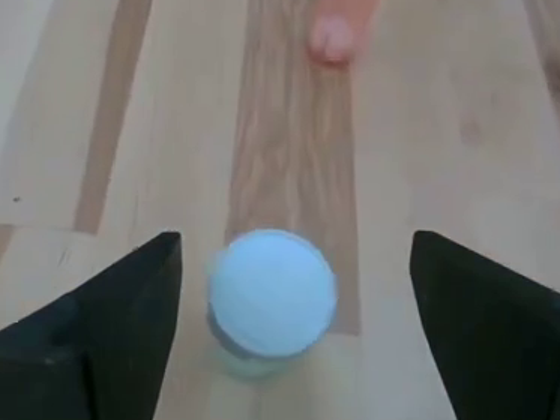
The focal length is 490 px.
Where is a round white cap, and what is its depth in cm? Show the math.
Position in the image: (272, 281)
Edges: (253, 353), (293, 234)
Apparent span = √((293 - 253)² + (353 - 234)²) = 126 px
Actual span ≈ 2.5 cm
Distance = focal length · actual span / apparent span = 490 · 2.5 / 126 = 9.7 cm
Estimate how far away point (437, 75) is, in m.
0.209
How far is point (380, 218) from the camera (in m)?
0.174
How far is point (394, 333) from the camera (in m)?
0.154
